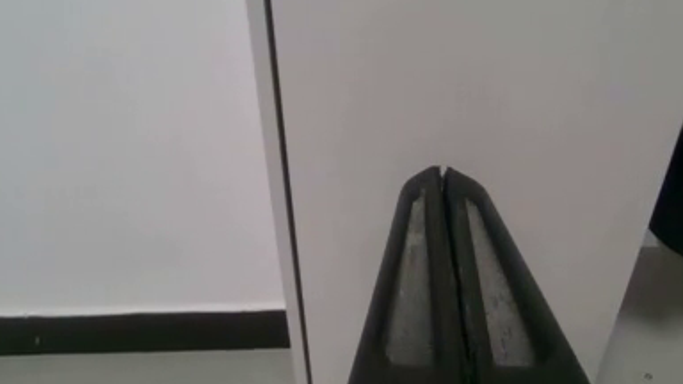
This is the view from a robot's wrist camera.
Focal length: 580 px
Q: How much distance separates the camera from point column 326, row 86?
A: 11.7 inches
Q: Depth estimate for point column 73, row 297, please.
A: 28.9 inches
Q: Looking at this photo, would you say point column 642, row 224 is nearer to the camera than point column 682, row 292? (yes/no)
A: Yes
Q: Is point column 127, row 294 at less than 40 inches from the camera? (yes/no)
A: Yes
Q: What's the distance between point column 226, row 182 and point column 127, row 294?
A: 8.4 inches
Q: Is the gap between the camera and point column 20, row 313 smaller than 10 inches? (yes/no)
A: No
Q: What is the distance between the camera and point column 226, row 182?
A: 25.1 inches
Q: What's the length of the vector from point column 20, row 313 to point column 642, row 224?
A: 28.4 inches
